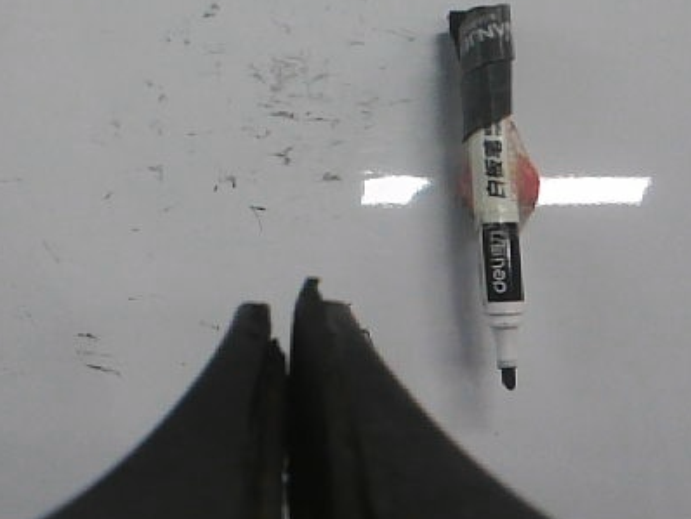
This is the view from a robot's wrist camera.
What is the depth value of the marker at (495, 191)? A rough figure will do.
about 0.30m

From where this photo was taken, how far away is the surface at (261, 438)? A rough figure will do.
about 0.09m

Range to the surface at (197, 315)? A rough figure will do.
about 0.32m

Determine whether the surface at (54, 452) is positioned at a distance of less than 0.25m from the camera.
no

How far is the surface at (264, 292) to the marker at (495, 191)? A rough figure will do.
about 0.09m

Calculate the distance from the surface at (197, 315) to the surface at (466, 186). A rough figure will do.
about 0.11m

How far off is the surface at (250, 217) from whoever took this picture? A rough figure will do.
about 0.32m

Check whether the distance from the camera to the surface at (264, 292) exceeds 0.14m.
yes

